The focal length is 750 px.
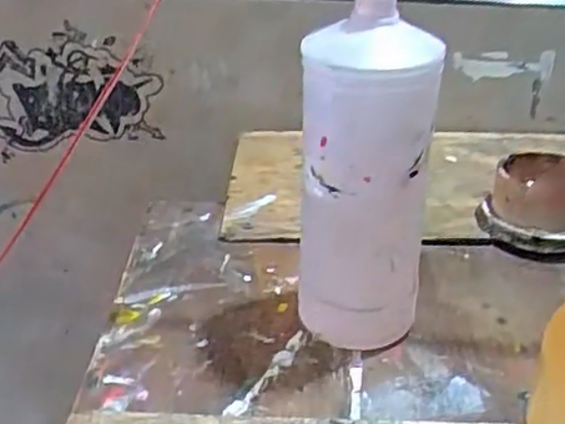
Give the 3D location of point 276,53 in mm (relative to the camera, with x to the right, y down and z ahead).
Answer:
(-6, -156, 737)

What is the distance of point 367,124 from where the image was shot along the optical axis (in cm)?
41.8

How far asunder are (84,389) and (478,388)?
250 mm

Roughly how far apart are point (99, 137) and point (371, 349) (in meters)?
0.487

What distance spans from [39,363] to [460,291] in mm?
660

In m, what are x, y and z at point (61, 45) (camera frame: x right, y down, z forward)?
(-0.237, -0.179, 0.804)

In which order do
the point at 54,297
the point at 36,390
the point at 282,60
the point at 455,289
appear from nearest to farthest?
the point at 455,289
the point at 282,60
the point at 54,297
the point at 36,390

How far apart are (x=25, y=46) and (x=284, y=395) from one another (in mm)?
535

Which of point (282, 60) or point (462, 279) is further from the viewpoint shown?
point (282, 60)

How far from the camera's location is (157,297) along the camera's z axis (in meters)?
0.557

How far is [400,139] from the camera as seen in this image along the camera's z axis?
423 millimetres

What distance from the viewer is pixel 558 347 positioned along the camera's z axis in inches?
15.79

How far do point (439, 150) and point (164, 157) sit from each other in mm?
323

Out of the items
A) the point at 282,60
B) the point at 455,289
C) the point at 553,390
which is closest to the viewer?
the point at 553,390

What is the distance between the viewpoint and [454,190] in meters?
0.676

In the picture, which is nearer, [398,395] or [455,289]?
[398,395]

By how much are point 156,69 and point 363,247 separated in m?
0.411

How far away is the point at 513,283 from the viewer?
567 mm

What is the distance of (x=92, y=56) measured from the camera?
31.80 inches

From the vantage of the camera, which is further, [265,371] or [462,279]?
[462,279]

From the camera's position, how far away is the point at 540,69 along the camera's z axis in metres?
0.769

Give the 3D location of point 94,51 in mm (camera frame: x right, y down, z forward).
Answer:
(-202, -172, 803)

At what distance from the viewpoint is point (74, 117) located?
2.785 ft
